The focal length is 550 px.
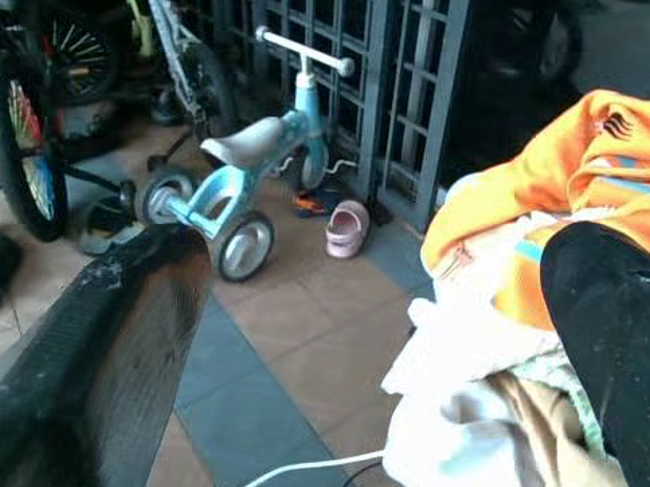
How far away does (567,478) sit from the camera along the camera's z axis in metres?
0.22

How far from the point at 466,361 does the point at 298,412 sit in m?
0.79

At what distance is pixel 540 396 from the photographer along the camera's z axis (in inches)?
9.75

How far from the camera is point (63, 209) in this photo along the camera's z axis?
136.0 cm

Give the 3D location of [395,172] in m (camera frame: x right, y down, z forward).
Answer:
(0.180, -0.180, 1.372)

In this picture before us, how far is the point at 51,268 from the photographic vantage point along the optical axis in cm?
127.1

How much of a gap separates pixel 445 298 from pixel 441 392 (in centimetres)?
6.8

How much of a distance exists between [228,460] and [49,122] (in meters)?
0.90

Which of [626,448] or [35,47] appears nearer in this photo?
[626,448]

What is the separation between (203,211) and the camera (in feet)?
4.25

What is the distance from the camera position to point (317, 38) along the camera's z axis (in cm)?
141.7

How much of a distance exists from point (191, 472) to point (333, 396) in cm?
27.7

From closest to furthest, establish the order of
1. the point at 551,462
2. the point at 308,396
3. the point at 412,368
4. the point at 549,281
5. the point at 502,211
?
1. the point at 549,281
2. the point at 551,462
3. the point at 412,368
4. the point at 502,211
5. the point at 308,396

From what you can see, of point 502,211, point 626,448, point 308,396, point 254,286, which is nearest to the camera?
point 626,448

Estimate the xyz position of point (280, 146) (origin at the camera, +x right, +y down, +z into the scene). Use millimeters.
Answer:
(-103, -229, 1294)

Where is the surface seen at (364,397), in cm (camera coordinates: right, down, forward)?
(7.7, 28.8, 103.7)

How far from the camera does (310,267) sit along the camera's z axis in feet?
4.22

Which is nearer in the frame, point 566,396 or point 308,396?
point 566,396

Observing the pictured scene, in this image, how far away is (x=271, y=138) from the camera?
1.27 metres

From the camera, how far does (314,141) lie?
1369 mm

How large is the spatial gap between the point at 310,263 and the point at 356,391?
0.35 metres

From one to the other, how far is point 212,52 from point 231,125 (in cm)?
19.1

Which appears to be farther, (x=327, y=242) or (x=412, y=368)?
(x=327, y=242)
